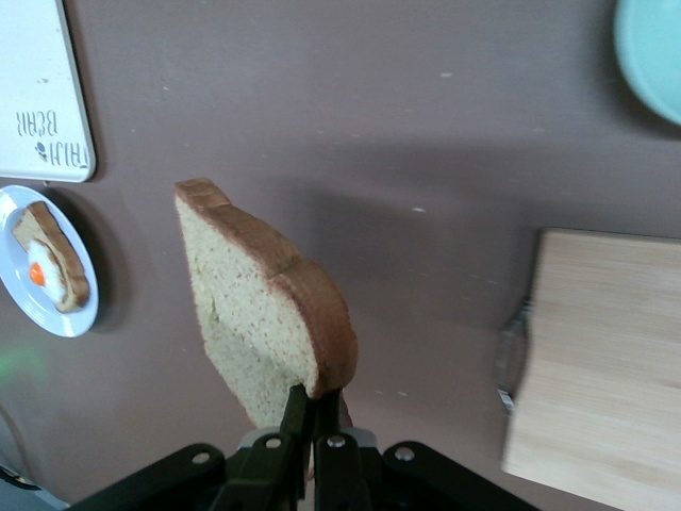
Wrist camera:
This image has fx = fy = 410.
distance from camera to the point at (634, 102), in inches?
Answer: It's 10.8 inches away.
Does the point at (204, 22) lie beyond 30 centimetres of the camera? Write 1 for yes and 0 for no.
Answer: 1
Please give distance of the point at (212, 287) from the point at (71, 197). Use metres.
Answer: About 0.472 metres, straight-line.
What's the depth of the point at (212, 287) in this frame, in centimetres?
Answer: Approximately 19.2 centimetres.
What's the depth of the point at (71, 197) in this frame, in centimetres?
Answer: It's roughly 54.4 centimetres from the lens.
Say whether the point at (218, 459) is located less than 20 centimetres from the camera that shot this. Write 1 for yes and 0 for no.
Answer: 1
